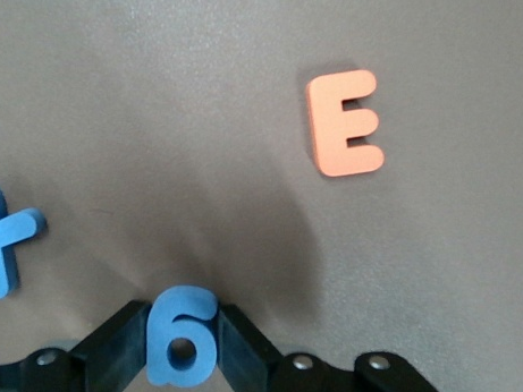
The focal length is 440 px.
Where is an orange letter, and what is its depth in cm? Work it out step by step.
Position in the image: (335, 124)
Edges: (339, 72), (351, 173)
Apparent size = sqrt((351 - 339)^2 + (173 - 72)^2) = 102 px
Physical size ≈ 3.2 cm
Distance from the camera = focal length * physical size / apparent size = 440 * 3.2 / 102 = 13.8 cm
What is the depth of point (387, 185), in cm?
14.6
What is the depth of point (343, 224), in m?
0.15
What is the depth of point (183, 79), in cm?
14.4
